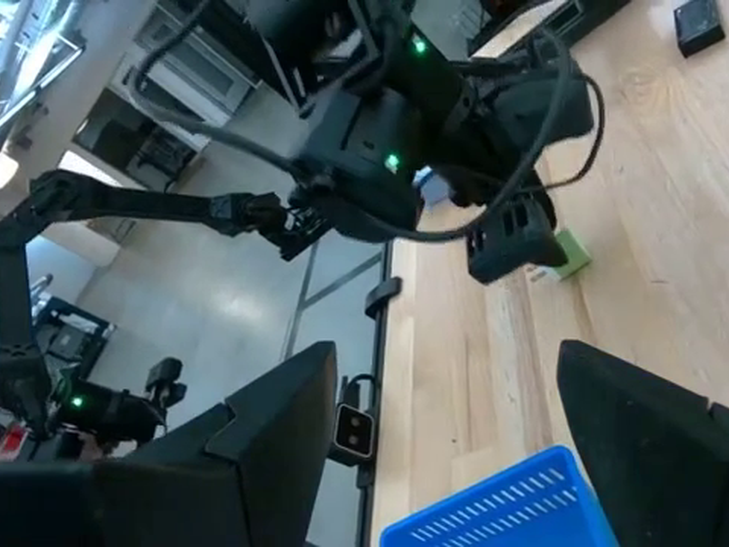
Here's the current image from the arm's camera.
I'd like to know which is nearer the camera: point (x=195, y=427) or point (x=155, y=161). Point (x=195, y=427) is closer.
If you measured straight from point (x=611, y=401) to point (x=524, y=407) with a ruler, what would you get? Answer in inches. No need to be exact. Somewhere around 12 inches.
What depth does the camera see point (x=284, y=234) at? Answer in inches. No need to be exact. About 35 inches.
